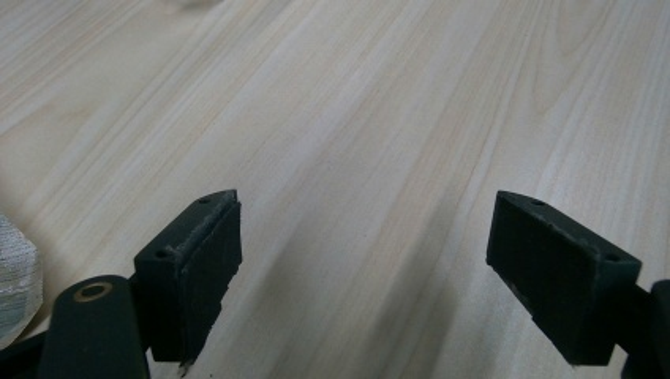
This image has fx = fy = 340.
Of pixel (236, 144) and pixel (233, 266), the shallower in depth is pixel (233, 266).
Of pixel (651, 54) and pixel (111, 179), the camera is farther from pixel (651, 54).
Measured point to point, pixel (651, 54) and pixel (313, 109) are 16 centimetres apart.
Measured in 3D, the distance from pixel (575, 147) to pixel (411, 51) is 8 centimetres.
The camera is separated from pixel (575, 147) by 14 centimetres.
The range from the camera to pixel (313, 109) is 15 centimetres.
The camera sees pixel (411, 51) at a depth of 16 centimetres.
